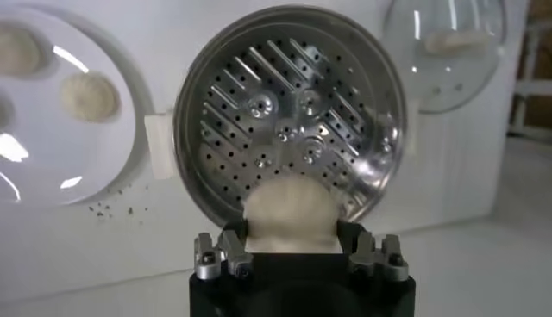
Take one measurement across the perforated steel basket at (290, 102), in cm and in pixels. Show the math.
Physical size ≈ 28.6 cm
Edges: (174, 118), (404, 110)
Size in pixels = sqrt((404 - 174)^2 + (118 - 110)^2) = 230 px
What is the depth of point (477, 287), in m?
0.506
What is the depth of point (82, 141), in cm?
49.6
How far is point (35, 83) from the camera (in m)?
0.461
